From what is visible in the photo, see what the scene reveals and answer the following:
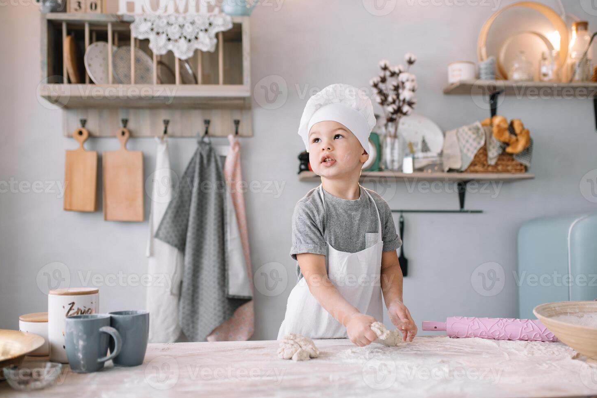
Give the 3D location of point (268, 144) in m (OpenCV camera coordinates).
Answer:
(-0.13, -0.24, 2.14)

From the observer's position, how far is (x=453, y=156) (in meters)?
2.07

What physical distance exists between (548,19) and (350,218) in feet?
5.80

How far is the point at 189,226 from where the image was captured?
1958mm

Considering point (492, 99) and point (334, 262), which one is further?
point (492, 99)

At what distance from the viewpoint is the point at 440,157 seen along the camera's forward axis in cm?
208

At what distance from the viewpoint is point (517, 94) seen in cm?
226

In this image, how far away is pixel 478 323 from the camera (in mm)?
953

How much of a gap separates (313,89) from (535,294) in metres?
1.27

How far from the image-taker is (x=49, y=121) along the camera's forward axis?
6.74 feet

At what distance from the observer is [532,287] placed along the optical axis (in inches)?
81.4

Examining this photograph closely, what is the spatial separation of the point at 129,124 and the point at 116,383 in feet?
5.18

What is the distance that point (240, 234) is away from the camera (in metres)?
2.04

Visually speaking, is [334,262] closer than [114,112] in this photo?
Yes

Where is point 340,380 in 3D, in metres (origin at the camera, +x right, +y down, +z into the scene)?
(0.06, 0.25, 0.67)

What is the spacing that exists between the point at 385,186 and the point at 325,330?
119 cm

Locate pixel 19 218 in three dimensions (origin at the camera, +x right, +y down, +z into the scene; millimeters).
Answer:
(-1154, 82, 2035)

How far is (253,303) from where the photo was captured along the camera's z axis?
2.07m

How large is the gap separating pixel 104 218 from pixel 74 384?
1.49 metres

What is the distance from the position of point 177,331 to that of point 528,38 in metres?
2.01

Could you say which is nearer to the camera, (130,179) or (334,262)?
(334,262)
